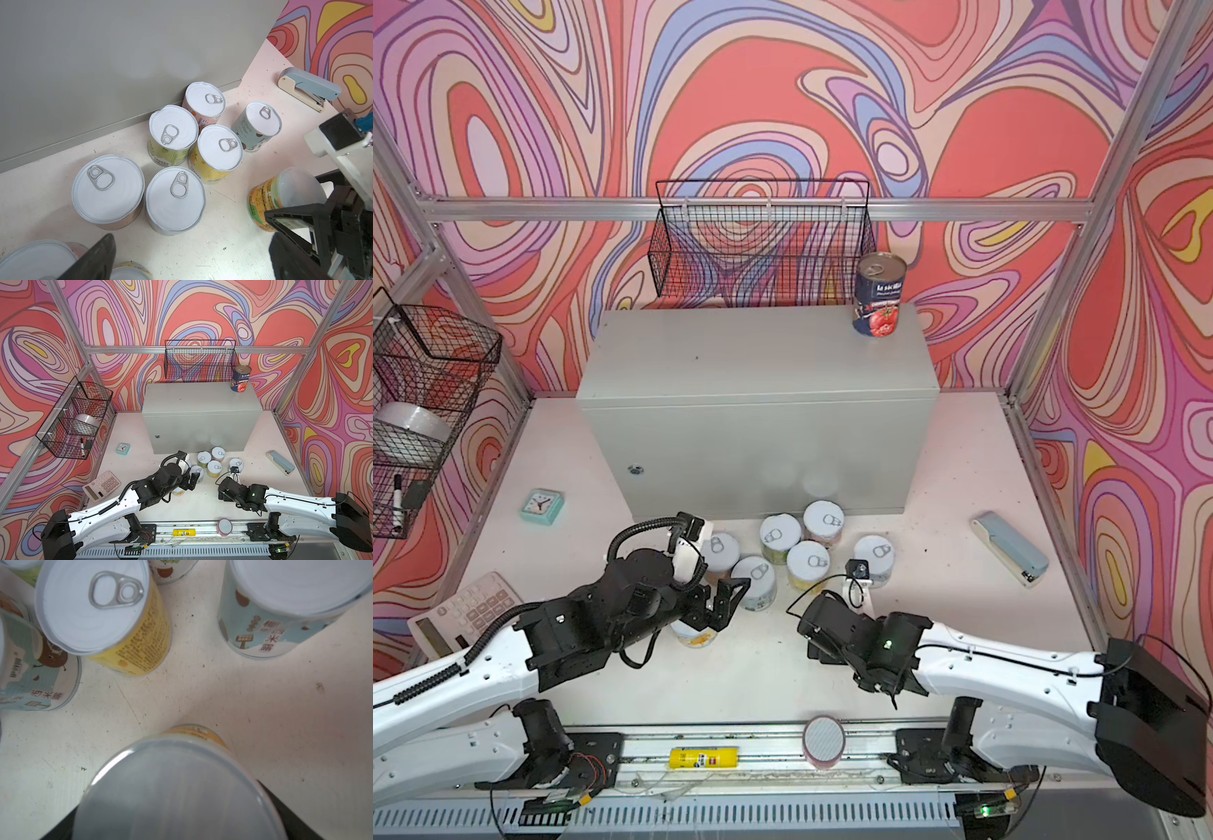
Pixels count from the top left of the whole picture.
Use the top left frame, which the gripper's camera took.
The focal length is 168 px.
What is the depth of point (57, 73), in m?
0.17
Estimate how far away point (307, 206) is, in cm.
19.0
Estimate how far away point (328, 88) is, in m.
0.43
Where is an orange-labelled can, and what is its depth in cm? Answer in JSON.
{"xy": [286, 192], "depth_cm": 22.5}
